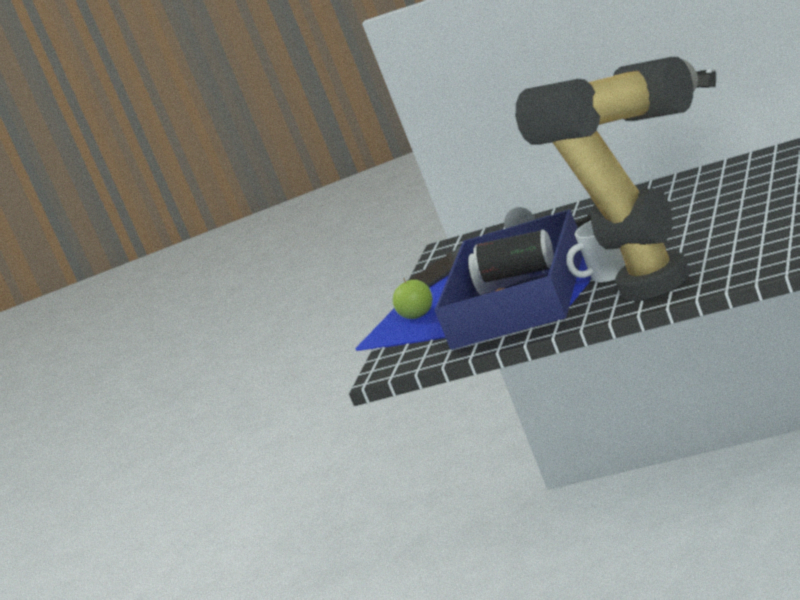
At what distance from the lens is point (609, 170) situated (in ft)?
10.28

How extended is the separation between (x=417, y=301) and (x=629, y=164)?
2.125 ft

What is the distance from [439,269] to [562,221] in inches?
11.19

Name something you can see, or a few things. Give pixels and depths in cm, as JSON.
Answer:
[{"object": "can", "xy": [513, 256], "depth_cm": 337.5}]

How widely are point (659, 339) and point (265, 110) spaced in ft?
10.44

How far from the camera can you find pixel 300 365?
18.104ft

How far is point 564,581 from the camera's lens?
3.87 meters

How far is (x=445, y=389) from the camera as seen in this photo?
4.97m

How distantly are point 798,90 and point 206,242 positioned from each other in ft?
11.51

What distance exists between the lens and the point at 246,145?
703.5cm

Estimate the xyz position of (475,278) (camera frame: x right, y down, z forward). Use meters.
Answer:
(0.128, -0.036, 3.459)

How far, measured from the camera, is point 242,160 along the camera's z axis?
705.1 centimetres

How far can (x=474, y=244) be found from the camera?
357.3 cm

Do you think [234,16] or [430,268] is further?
[234,16]

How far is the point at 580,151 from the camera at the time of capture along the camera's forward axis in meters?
3.10

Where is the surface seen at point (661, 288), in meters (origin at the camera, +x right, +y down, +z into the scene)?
(0.410, -0.018, 3.206)

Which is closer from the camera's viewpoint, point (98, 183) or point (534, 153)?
point (534, 153)

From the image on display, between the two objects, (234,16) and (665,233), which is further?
(234,16)
